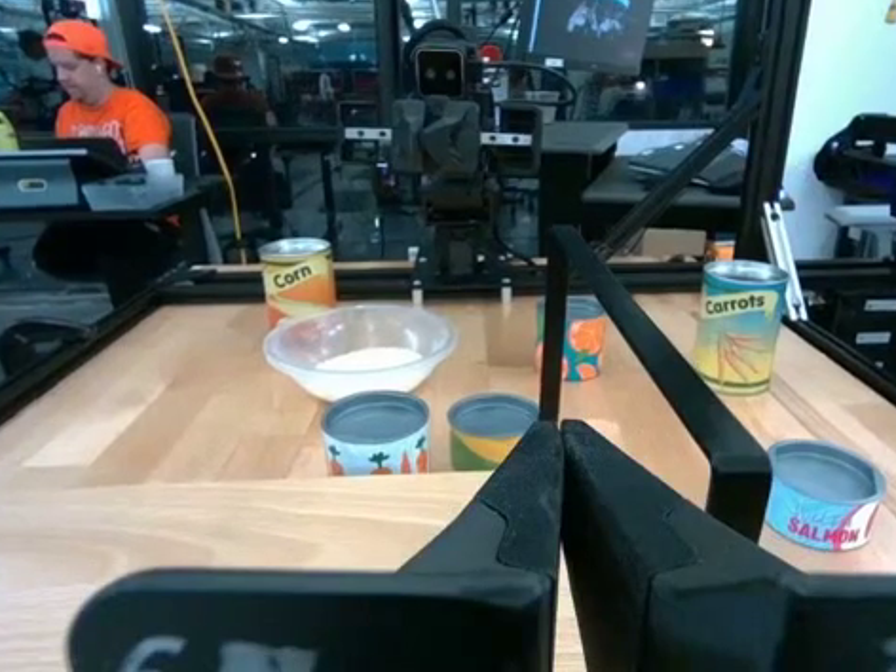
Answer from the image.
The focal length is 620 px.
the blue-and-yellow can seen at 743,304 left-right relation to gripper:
Right.
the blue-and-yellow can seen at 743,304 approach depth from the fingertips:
14.5in.
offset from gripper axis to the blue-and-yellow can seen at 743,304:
7.2in right, 3.4in down.
